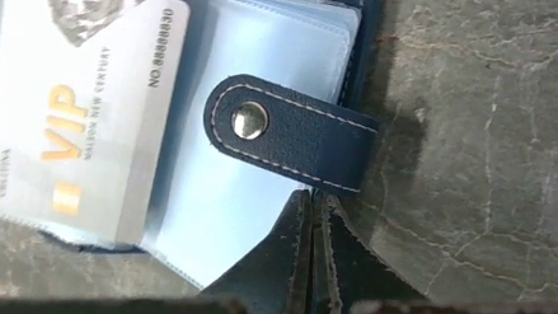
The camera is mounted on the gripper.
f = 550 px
Query: To get my fingers lined up with the credit card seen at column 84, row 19, which way and how far do I move sideways?
a) right: 2.7 in
b) left: 2.7 in
Result: b) left: 2.7 in
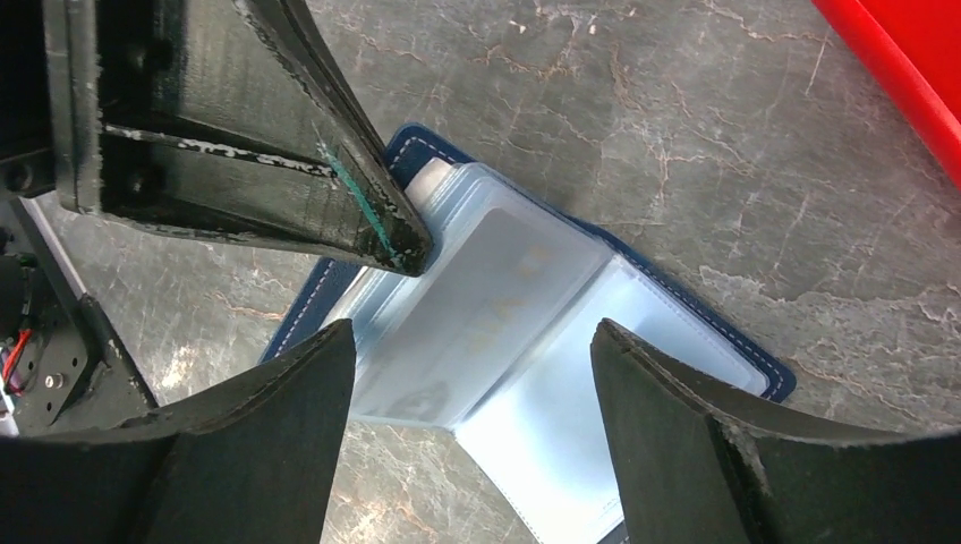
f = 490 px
Query: To get my fingers lined up with the red tray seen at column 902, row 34, which way and how far do I move sideways?
a) right: 4.3 in
b) left: 4.3 in
Result: a) right: 4.3 in
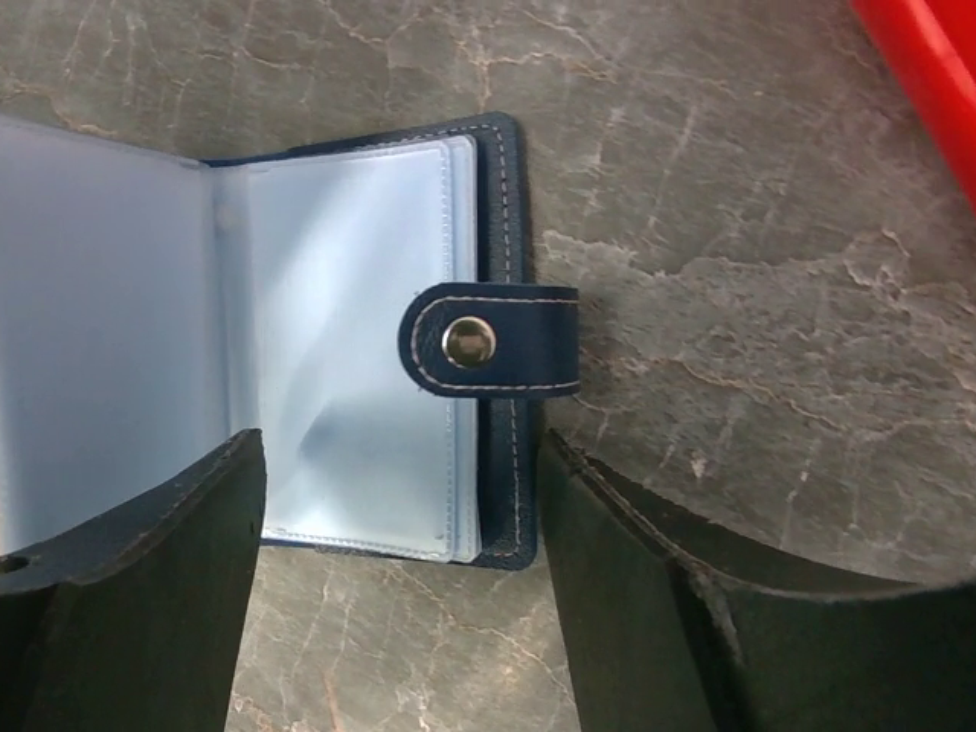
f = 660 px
Query: To get my fingers lined up with the red tray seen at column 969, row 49, which way and how far do I move sideways?
a) left: 3.3 in
b) right: 3.3 in
Result: b) right: 3.3 in
